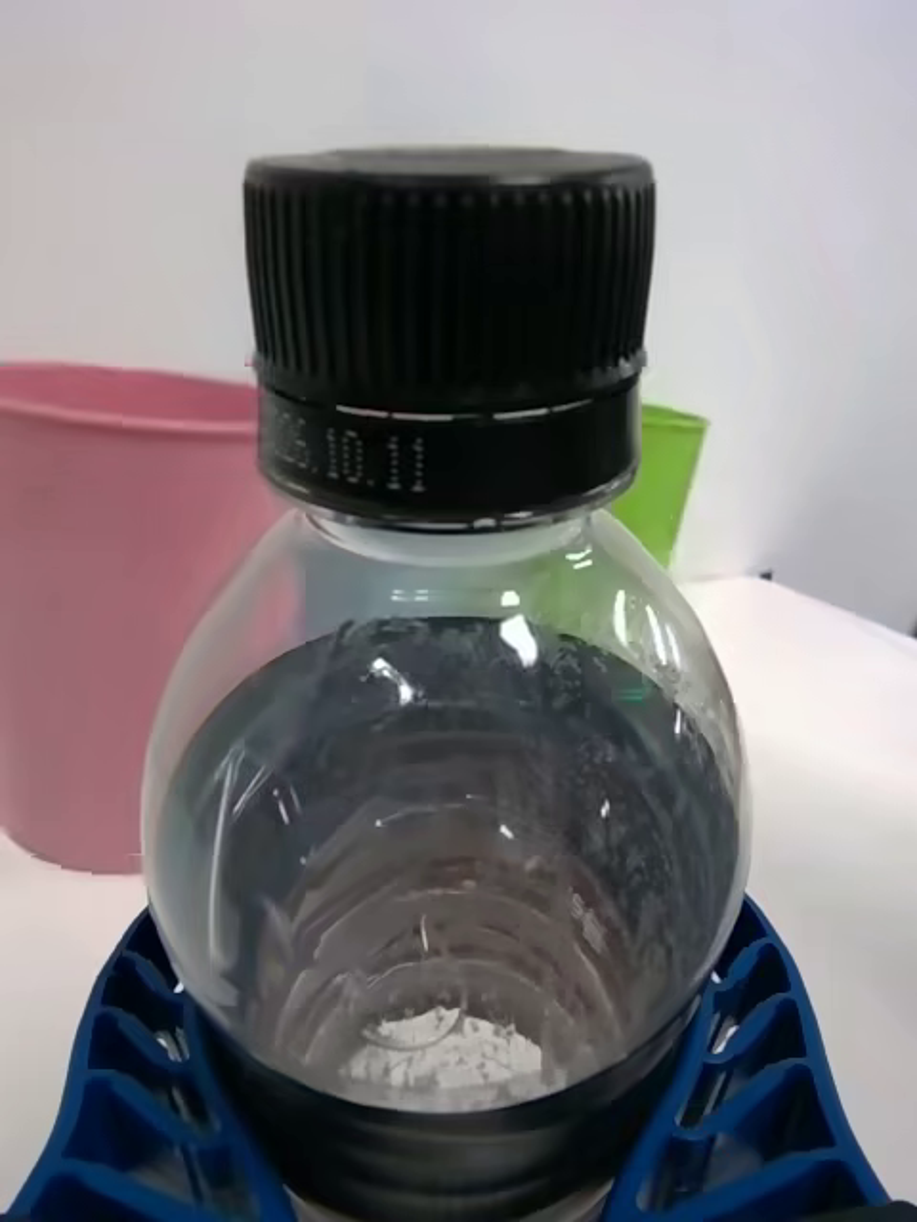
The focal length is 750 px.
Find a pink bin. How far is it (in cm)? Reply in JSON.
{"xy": [113, 520], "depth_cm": 29.8}
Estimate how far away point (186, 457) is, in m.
0.295
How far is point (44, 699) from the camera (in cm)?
33.2
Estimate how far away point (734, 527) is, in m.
0.956
